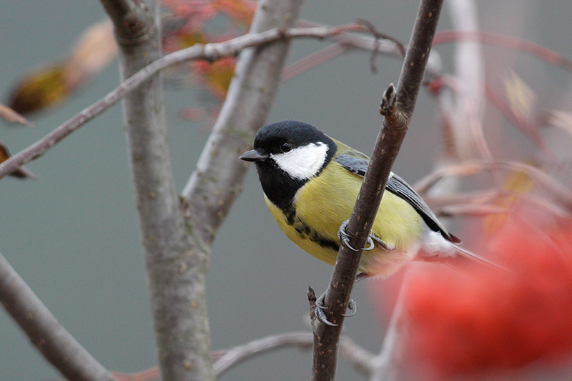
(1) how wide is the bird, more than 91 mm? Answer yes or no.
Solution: No
